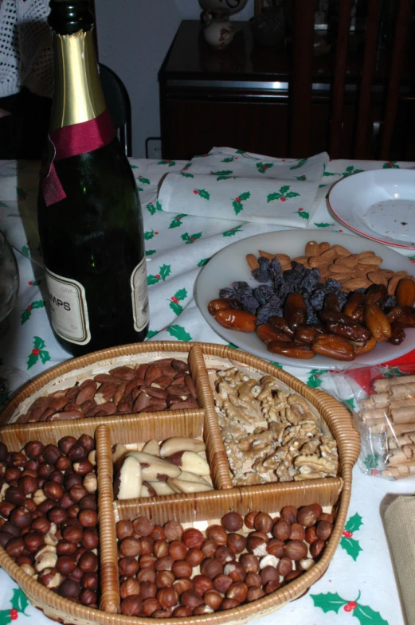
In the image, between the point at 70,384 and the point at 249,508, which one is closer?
the point at 249,508

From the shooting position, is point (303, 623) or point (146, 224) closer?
point (303, 623)

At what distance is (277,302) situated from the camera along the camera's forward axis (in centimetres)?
75

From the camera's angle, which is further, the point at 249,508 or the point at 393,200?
the point at 393,200

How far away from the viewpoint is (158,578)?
465mm

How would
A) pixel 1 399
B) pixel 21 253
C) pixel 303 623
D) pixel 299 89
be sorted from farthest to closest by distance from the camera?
pixel 299 89 → pixel 21 253 → pixel 1 399 → pixel 303 623

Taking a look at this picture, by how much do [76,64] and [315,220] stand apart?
1.67 feet

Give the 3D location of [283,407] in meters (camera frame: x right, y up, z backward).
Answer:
(0.08, -0.10, -0.60)

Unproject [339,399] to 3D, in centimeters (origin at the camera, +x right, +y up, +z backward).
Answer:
(14, -9, -64)

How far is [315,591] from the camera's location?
0.48 meters

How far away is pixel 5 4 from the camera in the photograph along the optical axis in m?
1.17

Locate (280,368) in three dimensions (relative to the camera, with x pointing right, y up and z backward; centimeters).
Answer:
(8, -6, -68)

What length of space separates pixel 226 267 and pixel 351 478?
39 cm

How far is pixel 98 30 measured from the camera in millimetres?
2195

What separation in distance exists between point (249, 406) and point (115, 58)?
2003 mm

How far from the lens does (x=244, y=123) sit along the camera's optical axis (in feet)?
6.31

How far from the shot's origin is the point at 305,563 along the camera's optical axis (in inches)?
18.4

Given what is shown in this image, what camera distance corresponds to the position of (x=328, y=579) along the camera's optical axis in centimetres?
49

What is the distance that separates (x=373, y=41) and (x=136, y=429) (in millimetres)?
1047

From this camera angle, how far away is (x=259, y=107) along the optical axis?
1883 mm

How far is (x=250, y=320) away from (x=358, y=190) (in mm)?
425

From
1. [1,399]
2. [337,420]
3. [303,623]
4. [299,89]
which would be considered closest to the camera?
[303,623]

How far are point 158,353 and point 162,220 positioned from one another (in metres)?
0.39
